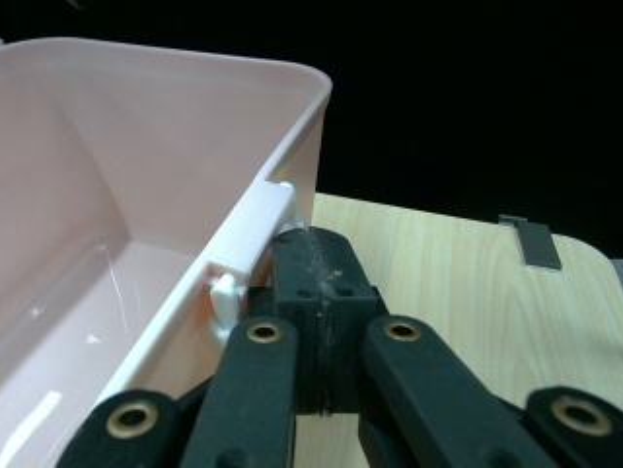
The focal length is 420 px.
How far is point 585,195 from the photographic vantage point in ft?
2.488

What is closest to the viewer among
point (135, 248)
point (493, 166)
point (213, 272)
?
point (213, 272)

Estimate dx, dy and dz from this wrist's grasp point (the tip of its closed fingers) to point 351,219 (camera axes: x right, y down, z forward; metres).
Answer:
(0.030, -0.018, 0.200)

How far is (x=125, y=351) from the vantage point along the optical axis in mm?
211

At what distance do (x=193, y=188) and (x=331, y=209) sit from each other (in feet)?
0.383

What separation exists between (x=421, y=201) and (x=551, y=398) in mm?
758

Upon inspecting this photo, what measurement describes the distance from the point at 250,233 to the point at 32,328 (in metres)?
0.200

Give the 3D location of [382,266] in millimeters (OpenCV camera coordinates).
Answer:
(45, 21, 278)

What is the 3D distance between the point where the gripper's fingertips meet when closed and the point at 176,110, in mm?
144

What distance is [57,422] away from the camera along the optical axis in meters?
0.180

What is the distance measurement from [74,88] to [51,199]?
0.214 feet

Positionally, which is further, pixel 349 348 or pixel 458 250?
pixel 458 250

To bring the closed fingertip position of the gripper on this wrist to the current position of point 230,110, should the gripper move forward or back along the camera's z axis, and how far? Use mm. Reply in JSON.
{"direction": "forward", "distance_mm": 96}

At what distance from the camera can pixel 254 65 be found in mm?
195

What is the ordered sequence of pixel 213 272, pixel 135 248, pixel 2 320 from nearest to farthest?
1. pixel 213 272
2. pixel 2 320
3. pixel 135 248

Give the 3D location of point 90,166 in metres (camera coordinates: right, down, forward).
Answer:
(-0.135, -0.041, 0.246)

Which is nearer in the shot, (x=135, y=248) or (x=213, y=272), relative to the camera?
(x=213, y=272)

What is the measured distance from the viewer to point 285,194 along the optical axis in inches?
3.73

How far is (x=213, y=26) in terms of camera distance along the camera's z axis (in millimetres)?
696

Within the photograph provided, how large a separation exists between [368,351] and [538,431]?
24 mm

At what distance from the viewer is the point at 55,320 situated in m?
0.222

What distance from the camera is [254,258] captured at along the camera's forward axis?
0.256 feet

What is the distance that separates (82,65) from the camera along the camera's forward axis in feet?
0.707

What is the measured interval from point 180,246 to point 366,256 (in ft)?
0.401

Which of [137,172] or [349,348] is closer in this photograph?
[349,348]

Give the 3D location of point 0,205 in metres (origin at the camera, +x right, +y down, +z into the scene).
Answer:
(-0.161, -0.015, 0.204)

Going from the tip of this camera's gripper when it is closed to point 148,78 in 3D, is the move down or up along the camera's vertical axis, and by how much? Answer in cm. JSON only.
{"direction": "up", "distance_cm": 8.8}
